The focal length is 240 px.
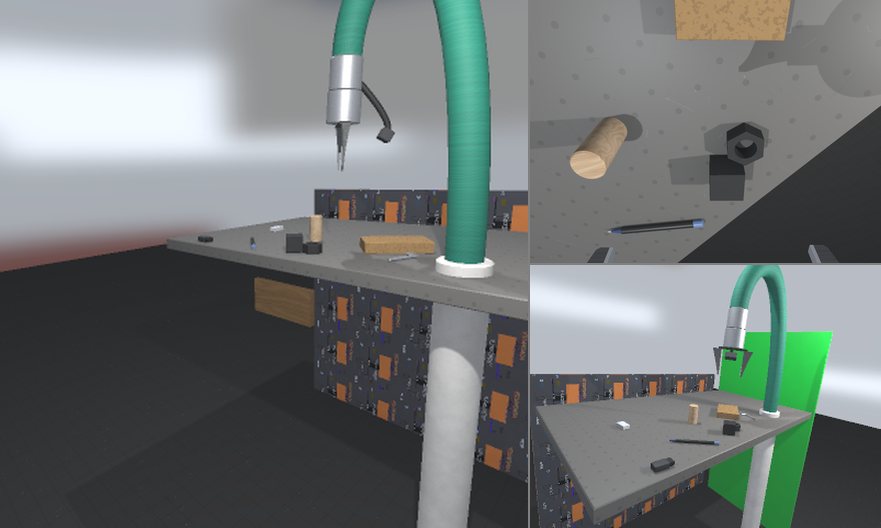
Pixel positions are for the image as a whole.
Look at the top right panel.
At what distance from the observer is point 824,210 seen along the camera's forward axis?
1.475 metres

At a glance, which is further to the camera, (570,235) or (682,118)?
(570,235)

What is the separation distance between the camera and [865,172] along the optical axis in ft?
4.333

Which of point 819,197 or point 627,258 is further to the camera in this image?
point 819,197

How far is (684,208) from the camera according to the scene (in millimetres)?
337

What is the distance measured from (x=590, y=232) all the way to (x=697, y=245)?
165 millimetres

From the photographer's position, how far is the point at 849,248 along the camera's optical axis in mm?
1661

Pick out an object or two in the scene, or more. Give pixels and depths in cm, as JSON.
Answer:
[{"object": "pen", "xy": [659, 227], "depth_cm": 34.6}, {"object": "block", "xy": [725, 179], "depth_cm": 25.8}, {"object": "cylinder", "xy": [598, 149], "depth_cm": 21.8}, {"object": "nut", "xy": [747, 152], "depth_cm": 27.4}]

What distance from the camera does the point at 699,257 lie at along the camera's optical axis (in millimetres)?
1756

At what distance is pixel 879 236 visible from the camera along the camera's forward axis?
158.7 cm

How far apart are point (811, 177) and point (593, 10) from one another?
1375mm

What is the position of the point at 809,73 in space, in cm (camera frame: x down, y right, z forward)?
(-5.6, 10.1, 23.6)

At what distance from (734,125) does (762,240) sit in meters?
1.597

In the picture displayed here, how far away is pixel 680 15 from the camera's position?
0.190 m

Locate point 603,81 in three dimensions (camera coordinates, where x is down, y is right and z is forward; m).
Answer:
(-0.051, -0.103, 0.245)

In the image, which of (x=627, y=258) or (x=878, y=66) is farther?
(x=627, y=258)

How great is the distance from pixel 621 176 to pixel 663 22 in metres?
0.194

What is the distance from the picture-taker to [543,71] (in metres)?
0.242
